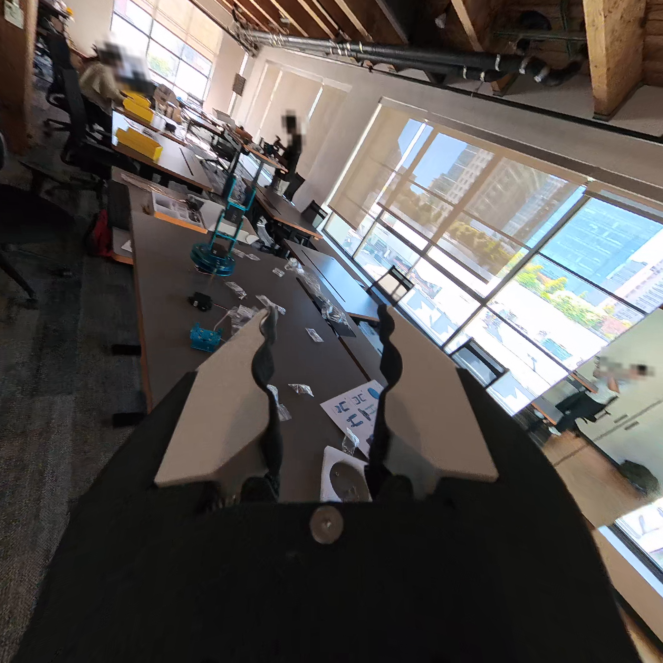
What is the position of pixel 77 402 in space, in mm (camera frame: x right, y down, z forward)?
(-1236, 347, 1354)

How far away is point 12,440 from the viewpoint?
112.8 cm

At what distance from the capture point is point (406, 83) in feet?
14.195

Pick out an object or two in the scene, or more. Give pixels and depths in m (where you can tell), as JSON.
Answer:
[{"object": "printed sheet", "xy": [355, 405], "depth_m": 0.730}, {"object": "small blue bracket", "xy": [204, 335], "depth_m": 0.598}, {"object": "blue tower assembly", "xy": [224, 233]}]

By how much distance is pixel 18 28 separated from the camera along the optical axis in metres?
2.233

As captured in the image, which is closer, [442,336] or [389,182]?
[442,336]

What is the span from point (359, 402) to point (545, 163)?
3.887m

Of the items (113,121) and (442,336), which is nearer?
(113,121)

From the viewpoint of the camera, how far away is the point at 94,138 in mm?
3303

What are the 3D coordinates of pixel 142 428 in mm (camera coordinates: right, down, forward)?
(-49, 25, 73)

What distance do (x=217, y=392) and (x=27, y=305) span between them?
2.280 m

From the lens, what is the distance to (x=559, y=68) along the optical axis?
9.301ft

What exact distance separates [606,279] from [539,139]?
165.4 cm

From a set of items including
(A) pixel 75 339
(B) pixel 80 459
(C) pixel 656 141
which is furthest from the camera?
(C) pixel 656 141

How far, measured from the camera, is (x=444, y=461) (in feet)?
0.211

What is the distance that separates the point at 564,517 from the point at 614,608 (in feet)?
0.042

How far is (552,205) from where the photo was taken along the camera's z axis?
3.139 metres

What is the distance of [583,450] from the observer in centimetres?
239.0
